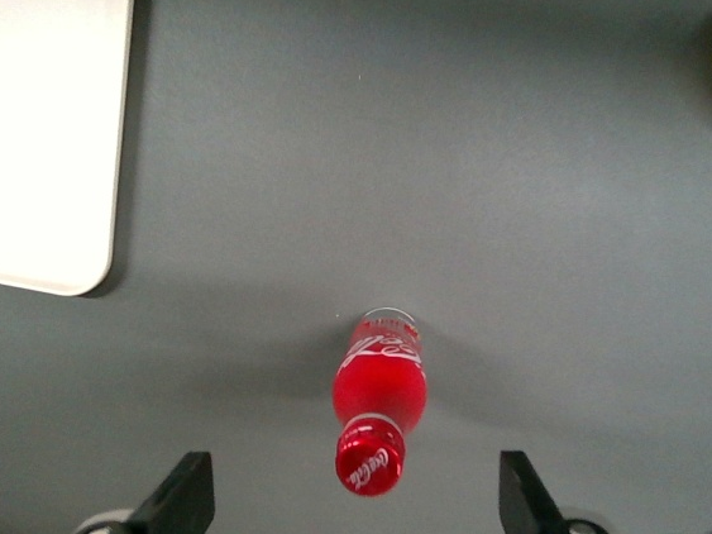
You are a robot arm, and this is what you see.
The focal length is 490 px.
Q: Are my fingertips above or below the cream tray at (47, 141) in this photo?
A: Below
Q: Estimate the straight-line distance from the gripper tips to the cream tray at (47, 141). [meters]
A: 0.34 meters
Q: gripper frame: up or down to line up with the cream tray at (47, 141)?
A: Up
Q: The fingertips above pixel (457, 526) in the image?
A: Yep
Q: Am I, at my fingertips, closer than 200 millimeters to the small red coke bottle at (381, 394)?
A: Yep
